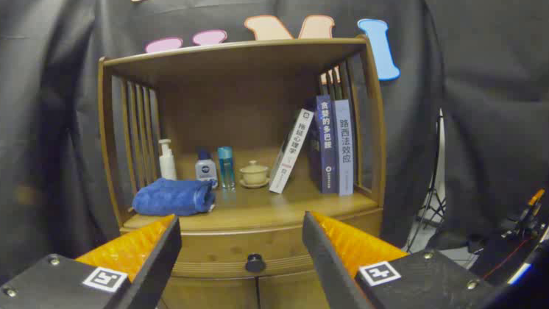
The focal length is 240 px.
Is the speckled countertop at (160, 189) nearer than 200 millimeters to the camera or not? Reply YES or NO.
Not found.
Which of the spot at (213, 212) and the spot at (371, 64) is the camera farther from?
The spot at (213, 212).
Give a pixel on the closed wooden drawer, and its distance along the optical axis in mm.
(247, 253), 436 millimeters
